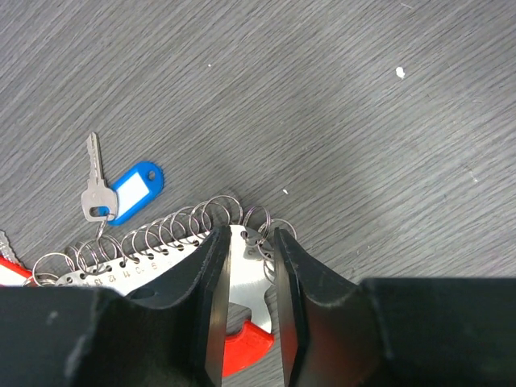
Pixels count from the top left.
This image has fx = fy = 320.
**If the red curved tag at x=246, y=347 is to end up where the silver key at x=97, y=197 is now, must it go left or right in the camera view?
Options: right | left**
left

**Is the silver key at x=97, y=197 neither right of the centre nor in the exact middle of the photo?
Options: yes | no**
yes

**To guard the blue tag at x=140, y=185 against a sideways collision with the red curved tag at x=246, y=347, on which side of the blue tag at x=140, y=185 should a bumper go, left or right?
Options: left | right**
right

